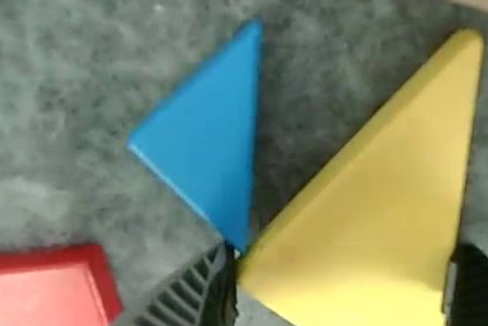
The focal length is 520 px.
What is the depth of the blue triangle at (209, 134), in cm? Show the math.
Real span ~ 2.3 cm
Endpoints: (133, 131), (255, 137)
Span in pixels = sqrt((255 - 133)**2 + (137 - 131)**2) = 122 px
Depth = focal length * real span / span in pixels = 520 * 2.3 / 122 = 9.8 cm
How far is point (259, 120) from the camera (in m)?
0.104
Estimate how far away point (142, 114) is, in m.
0.103
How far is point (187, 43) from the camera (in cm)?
9.7
